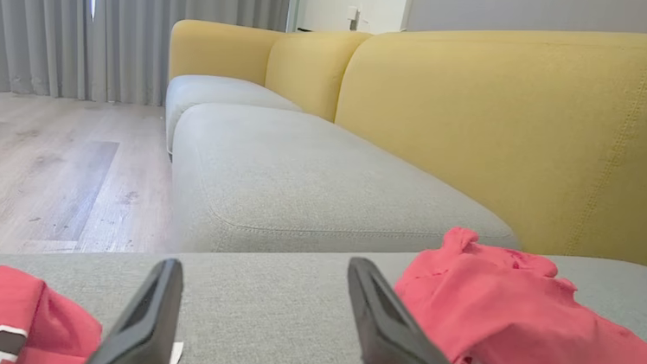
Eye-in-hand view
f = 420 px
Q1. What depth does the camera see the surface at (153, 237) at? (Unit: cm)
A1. 120.0 cm or so.

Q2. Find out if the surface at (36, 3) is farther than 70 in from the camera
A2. Yes.

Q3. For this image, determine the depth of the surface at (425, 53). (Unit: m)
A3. It's about 1.225 m away.

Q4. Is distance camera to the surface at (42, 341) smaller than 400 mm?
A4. Yes.

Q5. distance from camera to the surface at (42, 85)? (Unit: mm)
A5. The surface at (42, 85) sits about 3045 mm away.

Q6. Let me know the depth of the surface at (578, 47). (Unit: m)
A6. 0.824 m, roughly.

